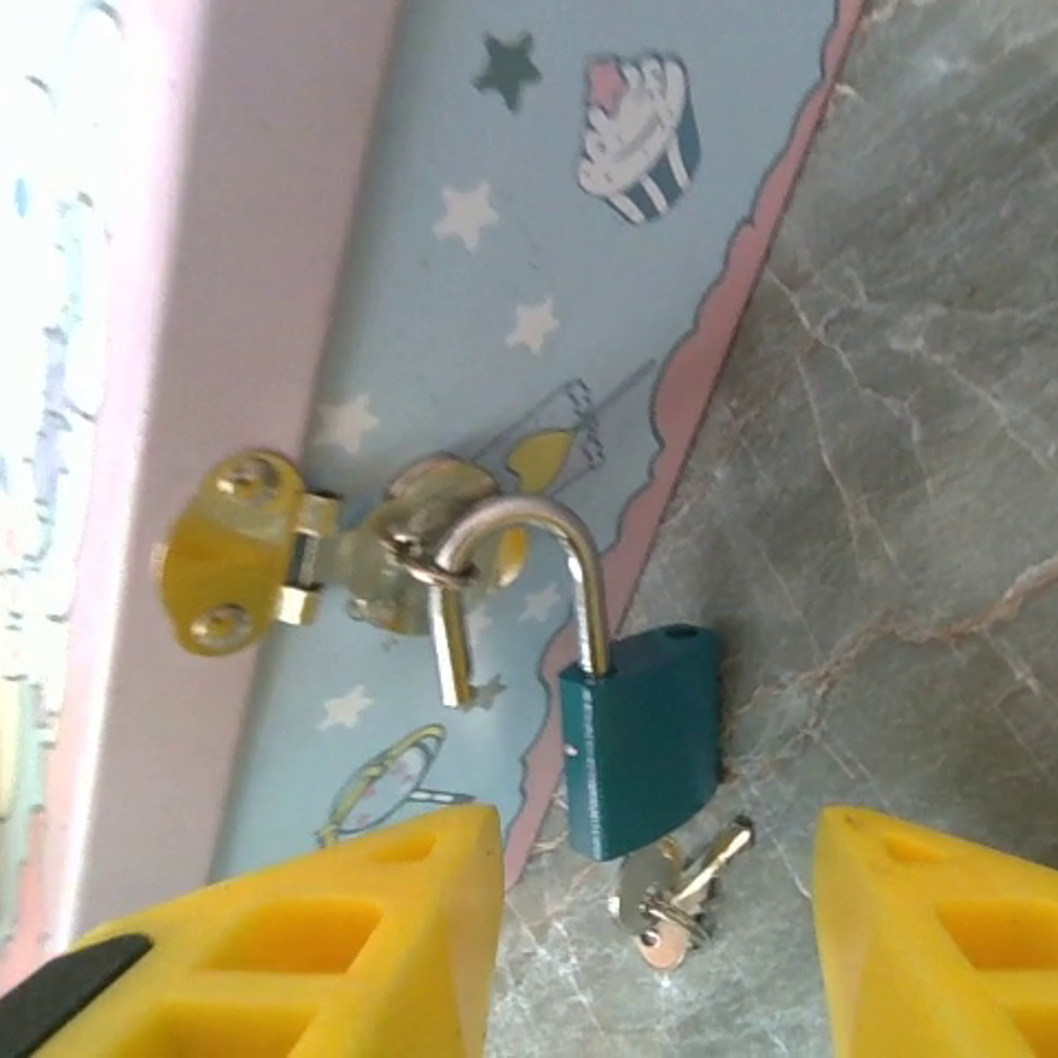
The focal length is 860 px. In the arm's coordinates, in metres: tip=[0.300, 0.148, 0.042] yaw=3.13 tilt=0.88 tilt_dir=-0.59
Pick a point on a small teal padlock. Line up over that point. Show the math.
Small teal padlock: at (640, 750)
Spot straight below the gripper: (814, 784)
Offset right in the image ≈ -0.016 m
Offset up in the image ≈ 0.005 m
Image right, in the arm's axes = (cos(yaw), sin(yaw)) = (cos(3.13), sin(3.13)) = (-1.000, 0.012)
Image up, in the arm's axes = (-sin(yaw), cos(yaw)) = (-0.012, -1.000)
Move = offset right · image right + offset up · image up = -0.016 · (-1.000, 0.012) + 0.005 · (-0.012, -1.000) = (0.016, -0.005) m
New position = tip + move = (0.300, 0.148) + (0.016, -0.005) = (0.316, 0.143) m
Length of the move = √(0.016² + (-0.005)²) = 0.017 m
Lined up already (within 0.02 m)? 0.017 < 0.02, so yes
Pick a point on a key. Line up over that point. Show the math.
Key: at (675, 893)
Spot straight below the gripper: (814, 784)
Offset right in the image ≈ -0.025 m
Offset up in the image ≈ -0.022 m
Image right, in the arm's axes = (cos(yaw), sin(yaw)) = (cos(3.13), sin(3.13)) = (-1.000, 0.012)
Image up, in the arm's axes = (-sin(yaw), cos(yaw)) = (-0.012, -1.000)
Move = offset right · image right + offset up · image up = -0.025 · (-1.000, 0.012) + (-0.022) · (-0.012, -1.000) = (0.025, 0.022) m
New position = tip + move = (0.300, 0.148) + (0.025, 0.022) = (0.325, 0.170) m
Length of the move = √(0.025² + 0.022²) = 0.033 m
Lined up already (within 0.02 m)? 0.033 ≥ 0.02, so no
